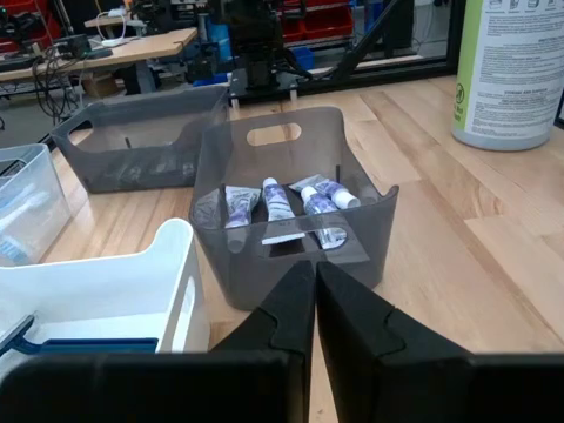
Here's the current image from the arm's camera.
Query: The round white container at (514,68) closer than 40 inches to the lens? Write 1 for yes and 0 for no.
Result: 1
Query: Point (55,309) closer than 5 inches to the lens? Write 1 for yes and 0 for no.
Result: 0
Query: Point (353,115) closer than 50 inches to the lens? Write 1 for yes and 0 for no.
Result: 1
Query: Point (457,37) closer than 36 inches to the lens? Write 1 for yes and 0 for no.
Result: 1
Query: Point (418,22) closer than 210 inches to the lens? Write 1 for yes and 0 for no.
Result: 1
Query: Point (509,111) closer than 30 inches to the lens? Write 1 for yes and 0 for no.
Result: 1
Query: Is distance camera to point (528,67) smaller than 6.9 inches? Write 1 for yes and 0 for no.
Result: 0
